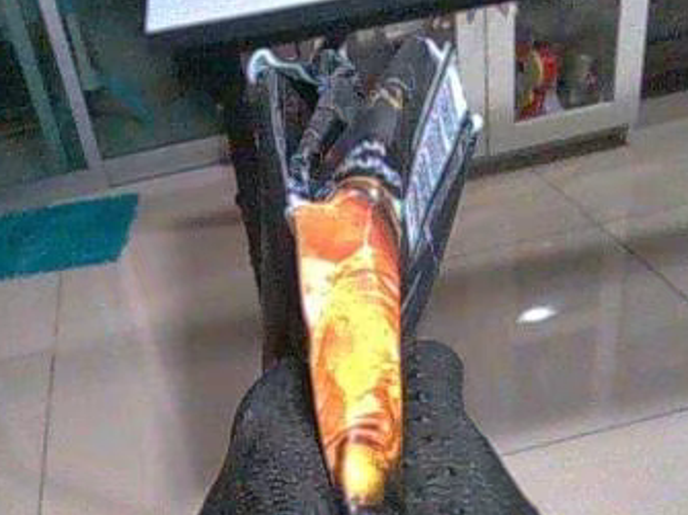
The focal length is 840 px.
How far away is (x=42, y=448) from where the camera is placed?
1.24 meters

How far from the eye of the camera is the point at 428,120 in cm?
11.0

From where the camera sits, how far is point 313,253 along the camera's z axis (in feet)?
0.29

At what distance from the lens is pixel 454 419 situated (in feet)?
0.26

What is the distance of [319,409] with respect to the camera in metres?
0.07

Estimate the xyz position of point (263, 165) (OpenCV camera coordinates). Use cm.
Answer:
(-1.0, -1.2, 10.9)

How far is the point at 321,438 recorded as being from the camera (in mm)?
72

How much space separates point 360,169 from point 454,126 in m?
0.02

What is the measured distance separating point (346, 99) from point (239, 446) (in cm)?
5.4

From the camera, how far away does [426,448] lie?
0.07 metres

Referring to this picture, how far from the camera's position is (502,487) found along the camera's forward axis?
71 millimetres

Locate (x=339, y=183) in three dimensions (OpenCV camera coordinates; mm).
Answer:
(-1, -8, 97)

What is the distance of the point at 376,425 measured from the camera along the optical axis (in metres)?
0.07

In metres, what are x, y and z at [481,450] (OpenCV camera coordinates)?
(0.012, 0.017, 0.075)
